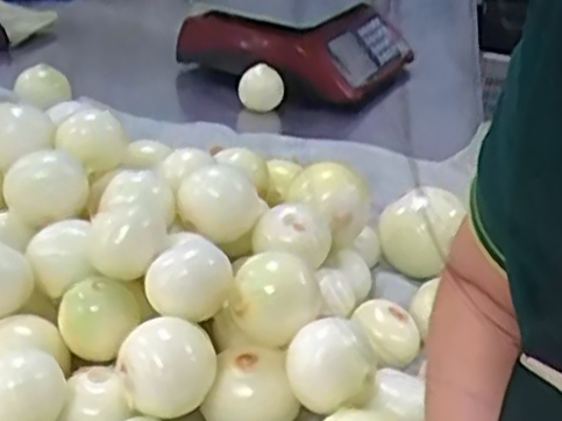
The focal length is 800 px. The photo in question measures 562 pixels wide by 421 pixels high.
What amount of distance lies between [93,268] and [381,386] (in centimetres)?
26.6

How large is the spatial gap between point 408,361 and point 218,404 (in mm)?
200

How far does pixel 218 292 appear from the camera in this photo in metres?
0.658

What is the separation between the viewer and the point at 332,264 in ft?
2.594

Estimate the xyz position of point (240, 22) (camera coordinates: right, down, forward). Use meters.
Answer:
(-0.085, -0.390, 1.665)

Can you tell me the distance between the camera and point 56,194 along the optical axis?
757 mm

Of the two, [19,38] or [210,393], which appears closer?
[210,393]

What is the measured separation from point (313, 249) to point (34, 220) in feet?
0.865

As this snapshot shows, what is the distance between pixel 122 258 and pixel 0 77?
0.787 metres

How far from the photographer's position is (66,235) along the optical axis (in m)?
0.704

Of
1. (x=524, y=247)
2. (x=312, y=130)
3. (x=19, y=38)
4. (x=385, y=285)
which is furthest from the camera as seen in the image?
(x=19, y=38)

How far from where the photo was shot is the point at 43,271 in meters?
0.691

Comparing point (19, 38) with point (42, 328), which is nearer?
point (42, 328)

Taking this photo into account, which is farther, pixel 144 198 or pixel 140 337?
pixel 144 198

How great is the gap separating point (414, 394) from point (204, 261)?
0.203 metres

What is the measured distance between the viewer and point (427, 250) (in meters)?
0.887

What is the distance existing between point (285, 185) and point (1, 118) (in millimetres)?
301

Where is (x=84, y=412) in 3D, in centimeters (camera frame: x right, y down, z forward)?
(-15.7, 16.1, 63.9)

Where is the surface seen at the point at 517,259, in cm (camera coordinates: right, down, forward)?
(8.8, 1.8, 29.7)

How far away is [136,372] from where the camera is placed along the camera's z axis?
0.603m

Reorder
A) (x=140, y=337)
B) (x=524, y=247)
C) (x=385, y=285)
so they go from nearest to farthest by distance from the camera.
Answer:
(x=524, y=247)
(x=140, y=337)
(x=385, y=285)

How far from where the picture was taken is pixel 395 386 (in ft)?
2.131

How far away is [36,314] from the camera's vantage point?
2.263ft
